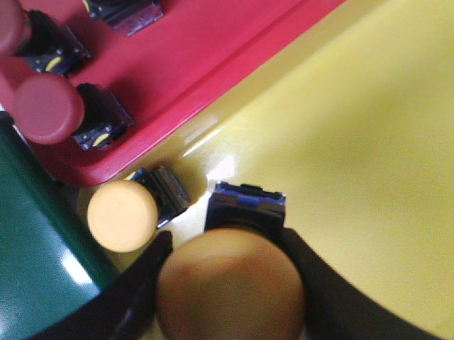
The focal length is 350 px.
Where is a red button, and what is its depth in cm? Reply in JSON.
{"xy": [50, 110], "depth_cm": 18.9}
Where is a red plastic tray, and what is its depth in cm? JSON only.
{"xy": [166, 71], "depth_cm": 25.8}
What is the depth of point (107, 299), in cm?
7.5
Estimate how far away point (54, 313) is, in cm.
20.4
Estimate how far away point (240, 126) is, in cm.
25.5
